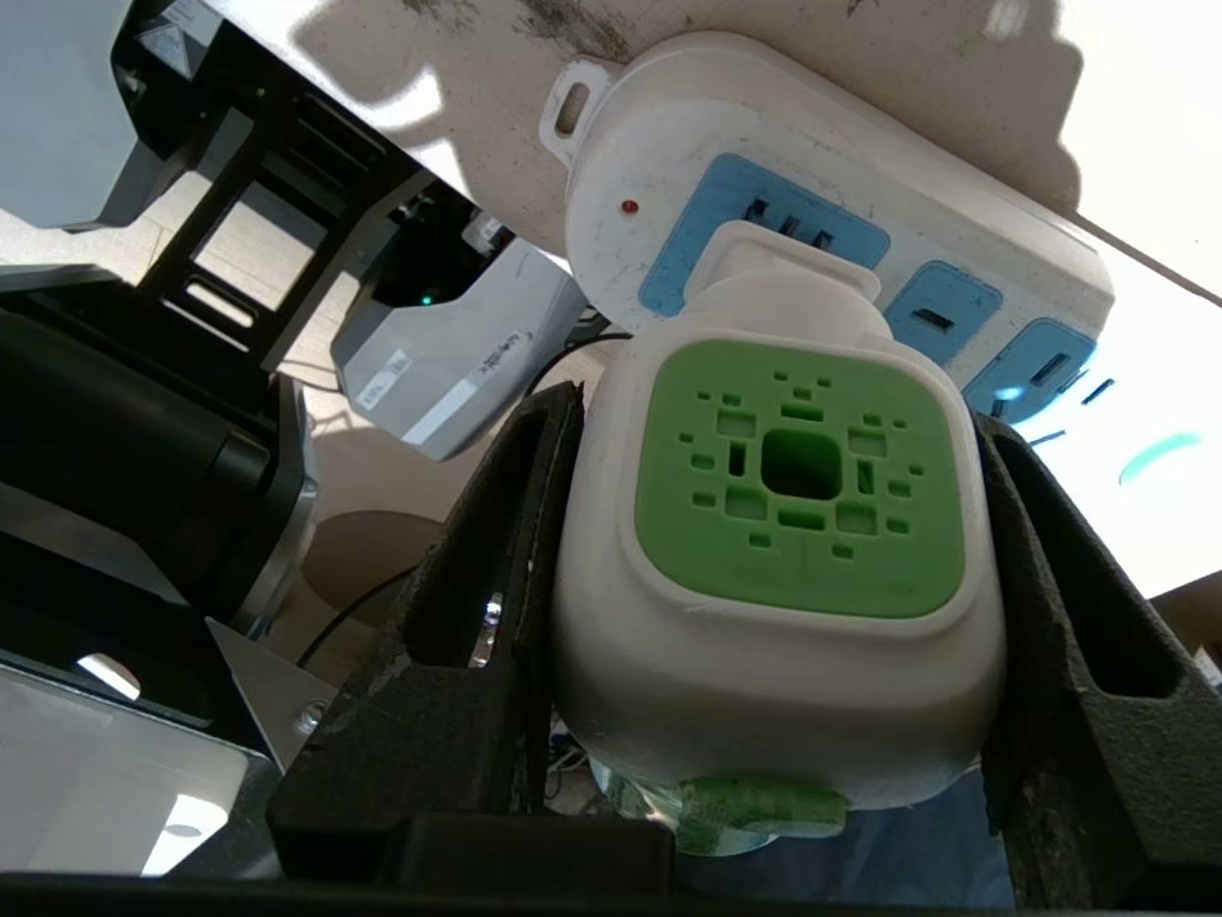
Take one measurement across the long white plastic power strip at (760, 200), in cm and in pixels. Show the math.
Real size ~ 11.7 cm
Endpoints: (553, 152), (1112, 282)
Size in pixels = sqrt((1112 - 553)**2 + (282 - 152)**2) = 574 px
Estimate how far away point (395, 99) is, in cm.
18.1
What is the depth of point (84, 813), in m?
0.244
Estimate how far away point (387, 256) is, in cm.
85.2
